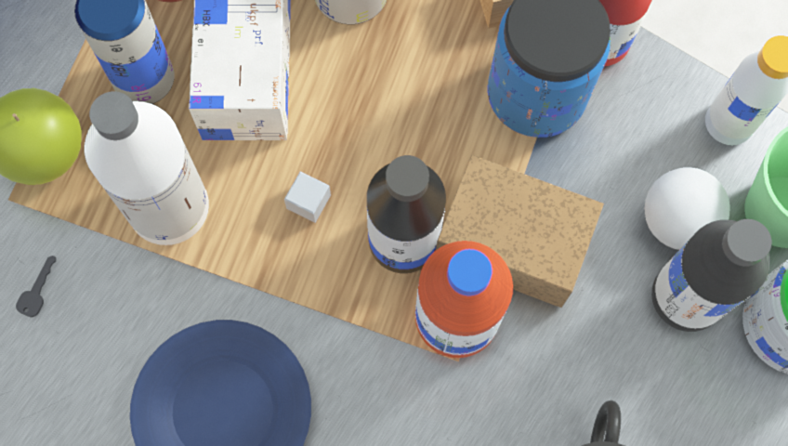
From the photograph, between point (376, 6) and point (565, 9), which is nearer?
point (565, 9)

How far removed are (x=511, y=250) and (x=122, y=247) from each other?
321 mm

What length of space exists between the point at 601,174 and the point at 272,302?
0.296 meters

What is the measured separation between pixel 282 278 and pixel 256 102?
0.145 meters

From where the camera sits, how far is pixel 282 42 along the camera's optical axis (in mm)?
938

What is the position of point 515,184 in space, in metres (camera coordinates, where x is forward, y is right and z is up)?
(0.908, 0.095, 0.030)

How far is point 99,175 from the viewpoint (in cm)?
81.2

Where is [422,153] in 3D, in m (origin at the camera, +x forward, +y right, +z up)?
(0.976, 0.024, 0.058)

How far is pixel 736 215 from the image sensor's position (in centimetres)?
96.5

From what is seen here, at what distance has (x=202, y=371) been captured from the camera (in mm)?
920

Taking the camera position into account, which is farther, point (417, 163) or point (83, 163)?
point (83, 163)

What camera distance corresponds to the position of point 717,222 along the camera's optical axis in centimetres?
83.6

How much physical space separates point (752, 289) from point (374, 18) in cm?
40.2

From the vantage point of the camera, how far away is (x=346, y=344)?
3.054 ft

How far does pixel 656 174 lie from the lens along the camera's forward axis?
97.5cm

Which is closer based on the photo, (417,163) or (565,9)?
(417,163)

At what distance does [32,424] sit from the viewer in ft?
2.987

